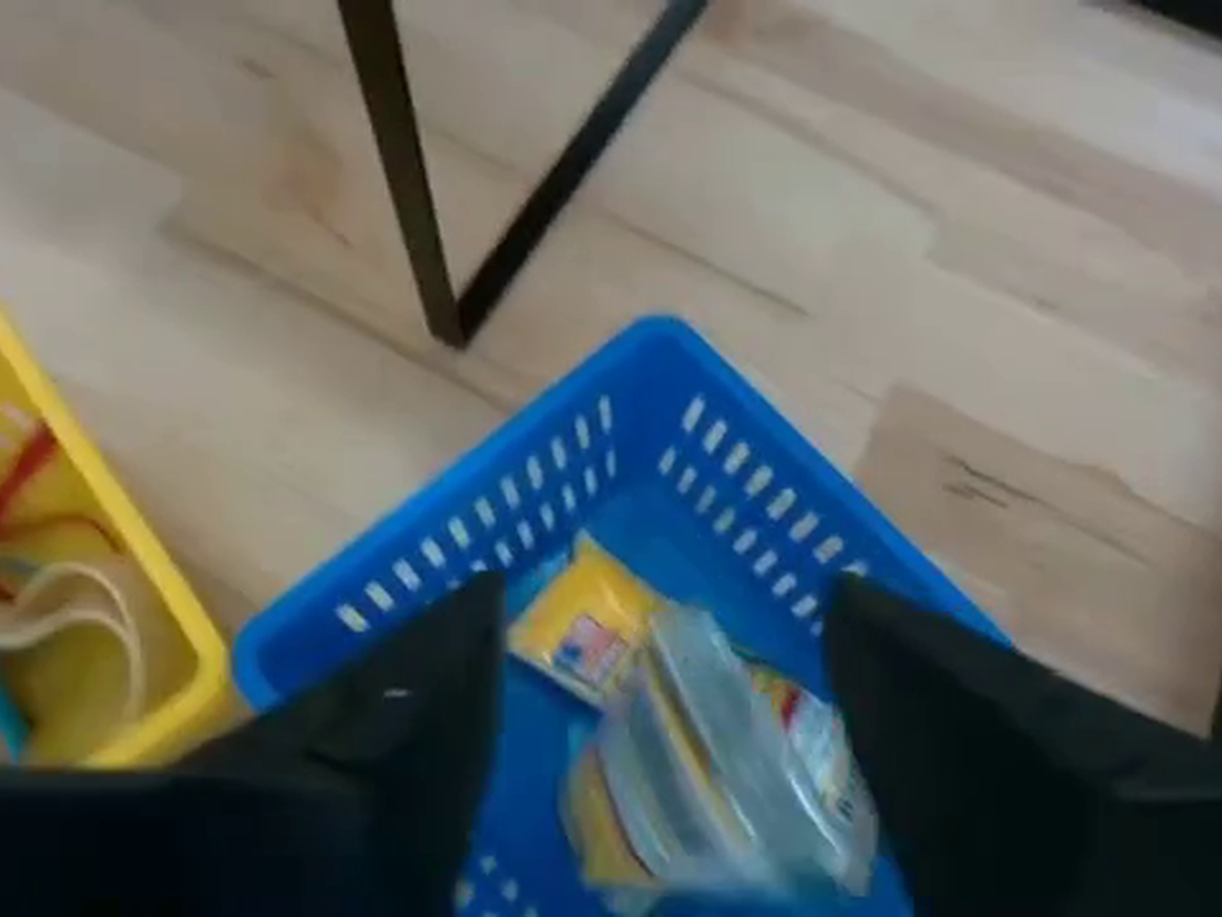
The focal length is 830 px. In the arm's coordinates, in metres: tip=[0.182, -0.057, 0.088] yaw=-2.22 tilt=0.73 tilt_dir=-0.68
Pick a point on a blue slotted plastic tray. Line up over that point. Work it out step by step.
Blue slotted plastic tray: at (650, 419)
Spot straight below the gripper: (628, 673)
Gap right in the picture ≈ 0.005 m
Gap up in the picture ≈ 0.056 m
Picture right, in the arm's axes = (cos(yaw), sin(yaw)) = (cos(-2.22), sin(-2.22)) = (-0.605, -0.797)
Picture up, in the arm's axes = (-sin(yaw), cos(yaw)) = (0.797, -0.605)
Move = gap right · picture right + gap up · picture up = 0.005 · (-0.605, -0.797) + 0.056 · (0.797, -0.605) = (0.042, -0.038) m
New position = tip + move = (0.182, -0.057) + (0.042, -0.038) = (0.224, -0.095) m
Length of the move = √(0.042² + (-0.038)²) = 0.057 m
Lined up before moving (within 0.02 m)? 0.057 ≥ 0.02, so no
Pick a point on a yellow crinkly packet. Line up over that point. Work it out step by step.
Yellow crinkly packet: at (591, 622)
Spot straight below the gripper: (628, 673)
Gap right in the picture ≈ -0.008 m
Gap up in the picture ≈ 0.011 m
Picture right, in the arm's axes = (cos(yaw), sin(yaw)) = (cos(-2.22), sin(-2.22)) = (-0.605, -0.797)
Picture up, in the arm's axes = (-sin(yaw), cos(yaw)) = (0.797, -0.605)
Move = gap right · picture right + gap up · picture up = -0.008 · (-0.605, -0.797) + 0.011 · (0.797, -0.605) = (0.014, 0.000) m
New position = tip + move = (0.182, -0.057) + (0.014, 0.000) = (0.196, -0.057) m
Length of the move = √(0.014² + 0.000²) = 0.014 m
Lined up before moving (within 0.02 m)? 0.014 < 0.02, so yes
